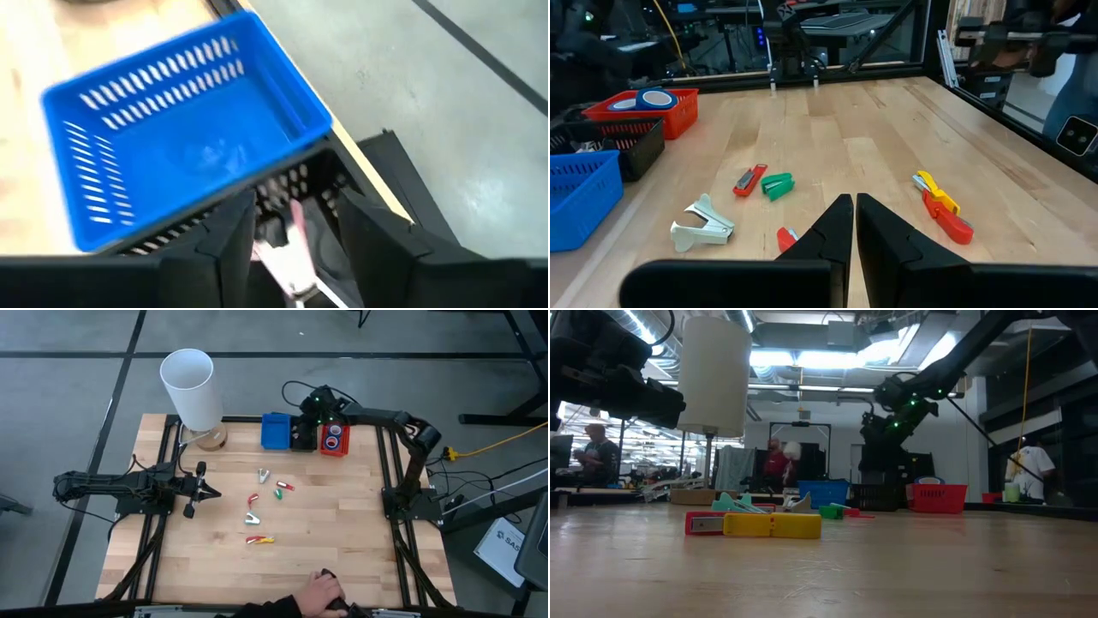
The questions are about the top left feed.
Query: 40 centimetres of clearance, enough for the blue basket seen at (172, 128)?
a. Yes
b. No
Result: a. Yes
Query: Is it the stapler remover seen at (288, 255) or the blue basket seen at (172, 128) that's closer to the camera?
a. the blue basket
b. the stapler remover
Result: b. the stapler remover
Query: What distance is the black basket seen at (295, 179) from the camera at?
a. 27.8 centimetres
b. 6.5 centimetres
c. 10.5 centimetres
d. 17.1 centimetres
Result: d. 17.1 centimetres
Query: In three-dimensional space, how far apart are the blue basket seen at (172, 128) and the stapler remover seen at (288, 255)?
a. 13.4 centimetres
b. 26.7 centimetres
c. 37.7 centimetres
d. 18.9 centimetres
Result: a. 13.4 centimetres
